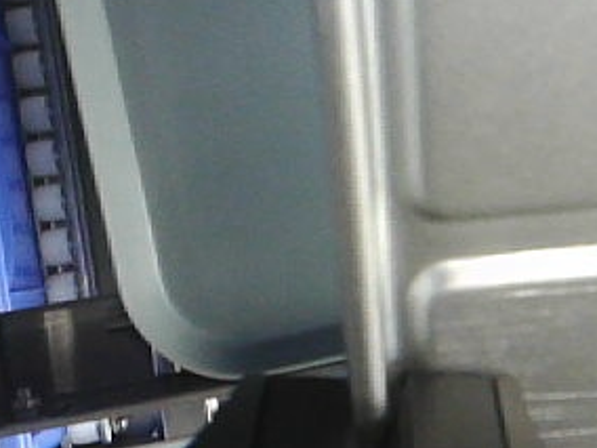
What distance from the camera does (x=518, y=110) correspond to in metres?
0.116

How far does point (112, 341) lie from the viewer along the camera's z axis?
1.015ft

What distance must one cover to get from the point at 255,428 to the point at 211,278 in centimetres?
18.4

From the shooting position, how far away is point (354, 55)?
0.109 meters

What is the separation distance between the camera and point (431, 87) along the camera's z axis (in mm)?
115

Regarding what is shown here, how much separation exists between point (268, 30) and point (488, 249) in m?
0.182

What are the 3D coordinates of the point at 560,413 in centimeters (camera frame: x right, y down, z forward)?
(3.3, 2.4, 12.9)

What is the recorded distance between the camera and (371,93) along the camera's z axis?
4.39 inches

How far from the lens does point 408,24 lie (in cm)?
11.2

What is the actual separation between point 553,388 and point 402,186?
3.3 cm

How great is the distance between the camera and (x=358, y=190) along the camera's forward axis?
0.113 meters

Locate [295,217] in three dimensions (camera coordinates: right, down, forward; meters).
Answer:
(-0.001, -0.002, 0.287)

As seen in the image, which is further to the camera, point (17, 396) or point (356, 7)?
point (17, 396)

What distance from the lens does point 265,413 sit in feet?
0.334

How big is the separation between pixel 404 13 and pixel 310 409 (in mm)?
43

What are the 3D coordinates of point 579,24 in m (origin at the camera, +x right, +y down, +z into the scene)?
(0.031, -0.022, 0.114)

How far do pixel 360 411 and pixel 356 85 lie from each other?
3.4cm

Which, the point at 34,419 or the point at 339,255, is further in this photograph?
the point at 34,419

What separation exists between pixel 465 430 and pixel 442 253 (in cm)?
2.7

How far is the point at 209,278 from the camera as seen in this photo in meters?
0.281
